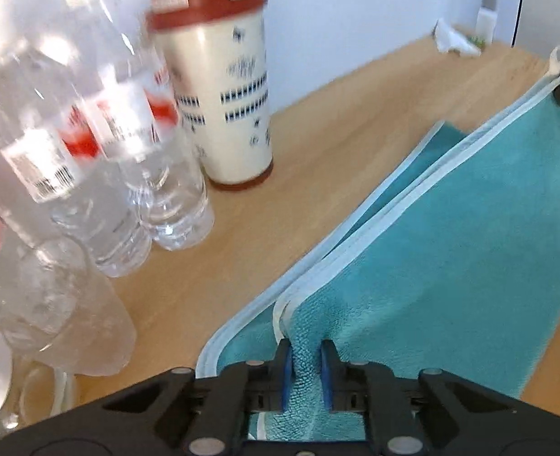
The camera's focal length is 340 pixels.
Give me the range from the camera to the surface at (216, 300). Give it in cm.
Close to 24.2 centimetres.
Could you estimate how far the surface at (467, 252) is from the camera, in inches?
Roughly 8.5 inches from the viewpoint.
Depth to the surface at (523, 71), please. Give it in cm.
Around 43.0 centimetres.
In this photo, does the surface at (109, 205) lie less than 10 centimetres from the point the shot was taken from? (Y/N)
N
